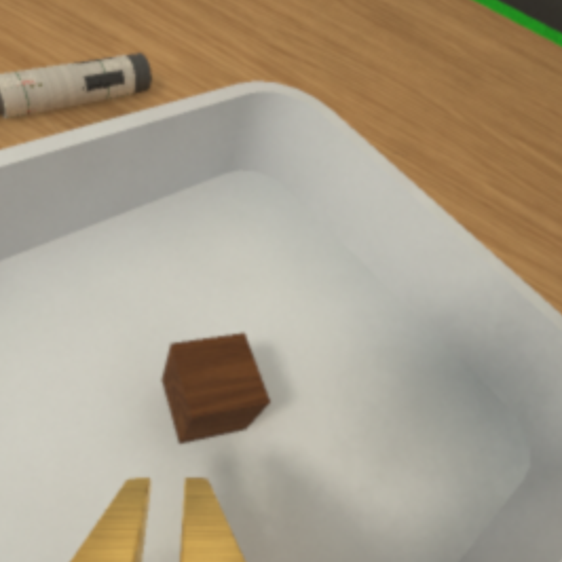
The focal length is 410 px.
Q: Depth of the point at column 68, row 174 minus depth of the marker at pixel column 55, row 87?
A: -6.2 centimetres
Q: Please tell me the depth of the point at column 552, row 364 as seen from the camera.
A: 19.4 centimetres
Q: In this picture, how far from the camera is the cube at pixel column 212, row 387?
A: 13.0 centimetres
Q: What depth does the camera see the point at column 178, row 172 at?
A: 21.6 centimetres
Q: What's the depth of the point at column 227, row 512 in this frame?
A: 13.0 centimetres
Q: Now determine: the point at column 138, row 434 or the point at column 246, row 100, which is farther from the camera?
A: The point at column 246, row 100
